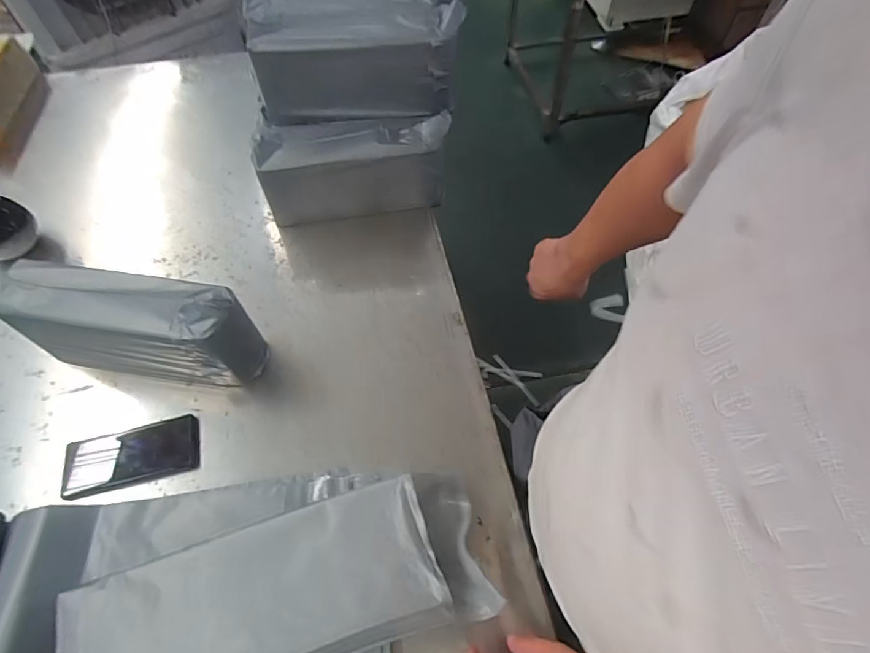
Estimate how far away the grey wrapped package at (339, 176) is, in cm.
82.7
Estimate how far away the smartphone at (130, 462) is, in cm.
63.3
